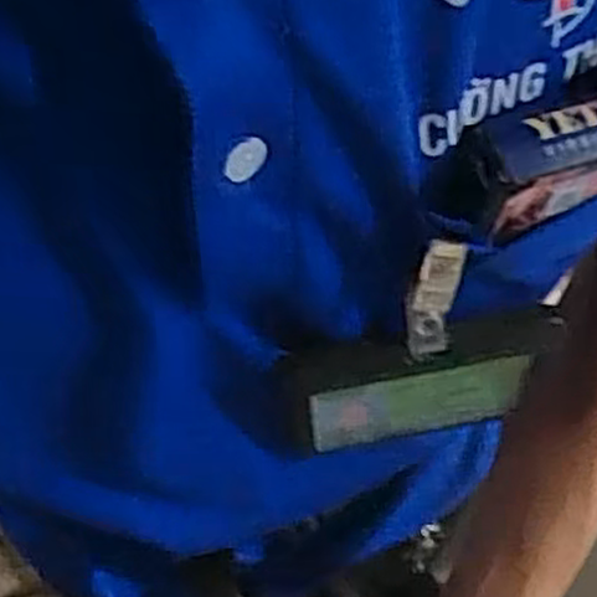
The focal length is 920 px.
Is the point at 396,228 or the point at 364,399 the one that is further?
the point at 364,399

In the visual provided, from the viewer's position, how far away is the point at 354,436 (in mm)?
363

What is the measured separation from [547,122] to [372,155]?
0.049 metres

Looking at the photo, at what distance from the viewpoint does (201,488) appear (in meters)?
0.369

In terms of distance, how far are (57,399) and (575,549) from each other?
0.744 ft

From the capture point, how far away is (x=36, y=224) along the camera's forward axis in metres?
0.241

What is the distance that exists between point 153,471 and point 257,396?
2.24 inches

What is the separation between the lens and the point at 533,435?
1.298ft

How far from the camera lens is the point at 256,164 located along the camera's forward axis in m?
0.228

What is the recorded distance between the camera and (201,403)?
0.317 metres

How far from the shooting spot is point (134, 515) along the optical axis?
37.6 cm

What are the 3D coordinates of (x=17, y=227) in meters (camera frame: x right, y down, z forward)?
(-0.068, -0.016, 0.243)

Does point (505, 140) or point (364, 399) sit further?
point (364, 399)

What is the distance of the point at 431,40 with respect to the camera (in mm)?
228

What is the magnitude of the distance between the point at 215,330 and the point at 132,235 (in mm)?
49

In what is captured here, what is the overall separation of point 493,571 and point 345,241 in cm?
19.6

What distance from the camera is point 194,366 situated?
0.296 meters

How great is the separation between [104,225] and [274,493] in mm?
187

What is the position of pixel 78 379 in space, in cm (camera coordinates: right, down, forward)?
(-6.7, 2.6, 29.4)

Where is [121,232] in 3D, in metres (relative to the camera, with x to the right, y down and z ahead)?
(-0.043, -0.015, 0.241)
